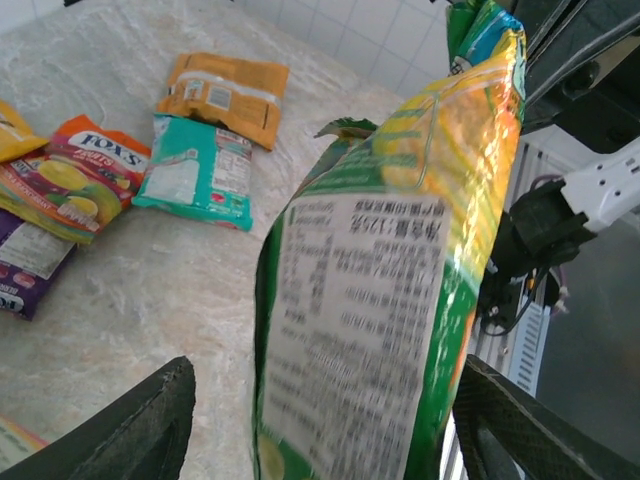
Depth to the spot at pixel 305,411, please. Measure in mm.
79 mm.
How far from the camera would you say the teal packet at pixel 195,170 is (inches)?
18.4 in.
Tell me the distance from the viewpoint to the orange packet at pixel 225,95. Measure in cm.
53.3 cm.
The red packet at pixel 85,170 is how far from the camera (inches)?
16.8 in.
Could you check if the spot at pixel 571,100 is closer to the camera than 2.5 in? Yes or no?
No.
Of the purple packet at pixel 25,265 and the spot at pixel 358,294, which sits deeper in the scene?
The purple packet at pixel 25,265.
